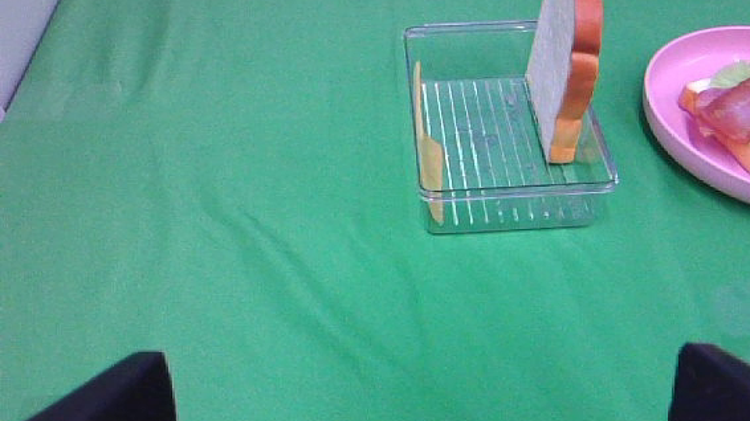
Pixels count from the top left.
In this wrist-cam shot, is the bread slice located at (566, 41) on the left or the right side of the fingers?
right

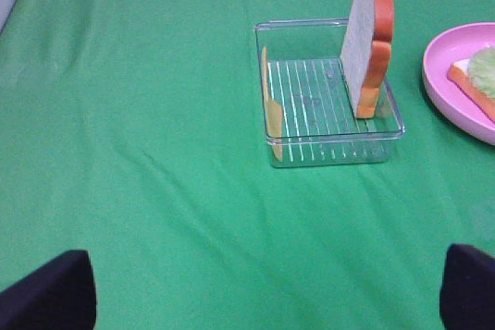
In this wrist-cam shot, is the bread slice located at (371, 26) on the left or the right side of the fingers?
right

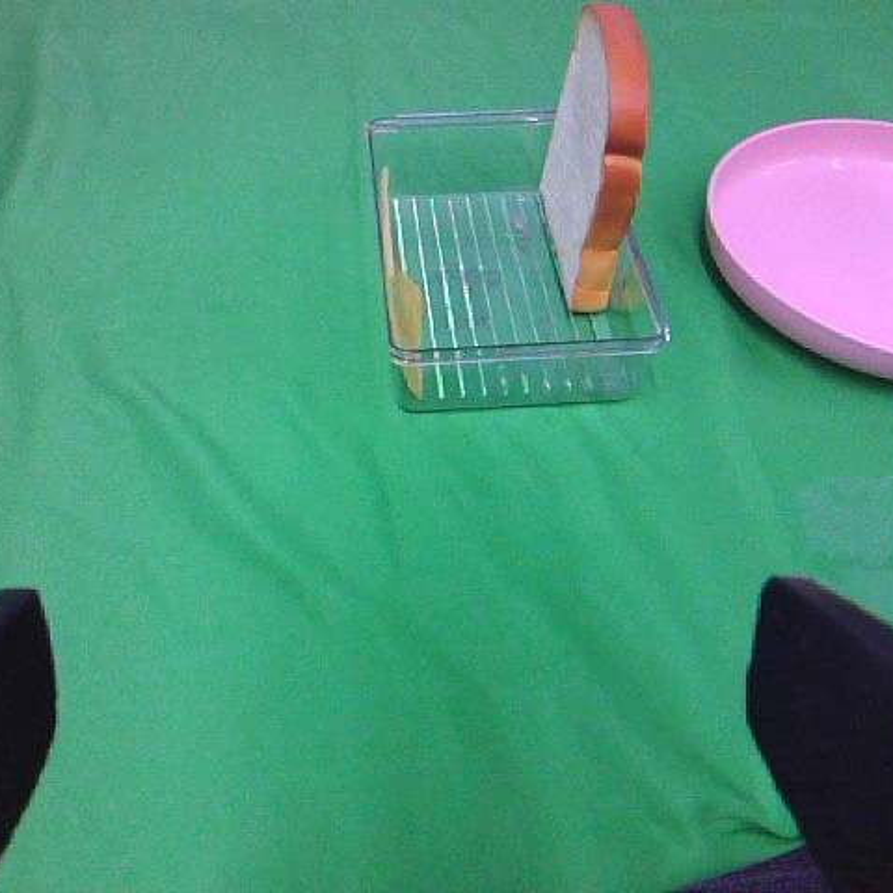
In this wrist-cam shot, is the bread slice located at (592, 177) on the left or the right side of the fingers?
right

